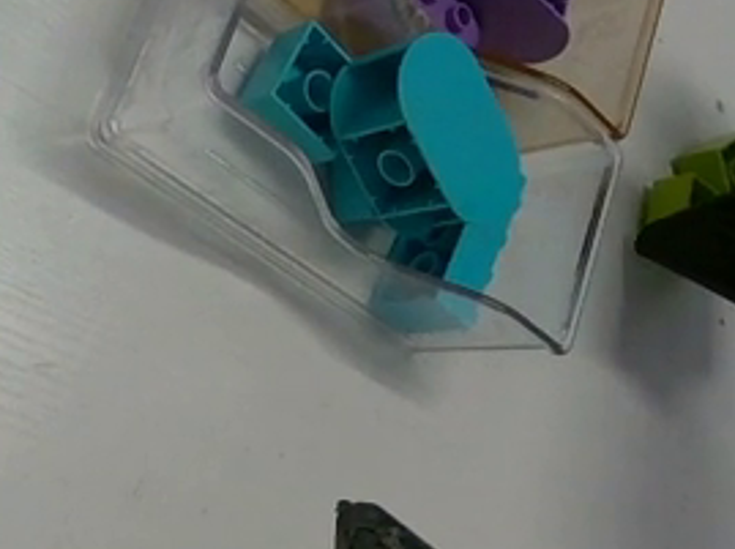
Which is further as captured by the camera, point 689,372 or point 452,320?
point 689,372

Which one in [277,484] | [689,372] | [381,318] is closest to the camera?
[277,484]

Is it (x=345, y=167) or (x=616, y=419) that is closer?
(x=345, y=167)

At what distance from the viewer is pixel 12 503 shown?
0.959 feet

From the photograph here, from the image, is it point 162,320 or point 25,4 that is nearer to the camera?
point 25,4

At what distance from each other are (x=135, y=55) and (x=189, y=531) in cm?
15.1

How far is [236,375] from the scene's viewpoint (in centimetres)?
35.4

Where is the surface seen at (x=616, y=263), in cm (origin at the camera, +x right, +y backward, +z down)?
(10.7, -50.6, -0.3)

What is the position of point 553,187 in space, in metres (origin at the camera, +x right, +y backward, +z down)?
(0.064, -0.407, -0.030)

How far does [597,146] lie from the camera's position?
39.8 centimetres

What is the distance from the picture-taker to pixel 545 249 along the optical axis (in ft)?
1.292

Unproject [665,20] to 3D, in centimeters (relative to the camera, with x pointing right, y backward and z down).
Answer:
(13.5, -55.0, -11.6)

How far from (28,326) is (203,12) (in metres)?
0.101

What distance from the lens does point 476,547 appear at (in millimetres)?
428

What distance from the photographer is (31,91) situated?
31.3 centimetres

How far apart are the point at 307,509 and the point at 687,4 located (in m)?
0.331

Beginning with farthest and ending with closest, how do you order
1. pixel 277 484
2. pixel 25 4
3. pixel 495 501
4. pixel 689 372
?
1. pixel 689 372
2. pixel 495 501
3. pixel 277 484
4. pixel 25 4

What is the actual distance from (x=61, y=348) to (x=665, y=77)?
13.59 inches

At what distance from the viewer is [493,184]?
0.363 m

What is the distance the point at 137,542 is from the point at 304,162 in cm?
12.6

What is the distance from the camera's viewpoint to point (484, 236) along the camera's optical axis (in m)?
0.392

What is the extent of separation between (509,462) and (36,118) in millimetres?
238

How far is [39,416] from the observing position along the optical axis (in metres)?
0.302
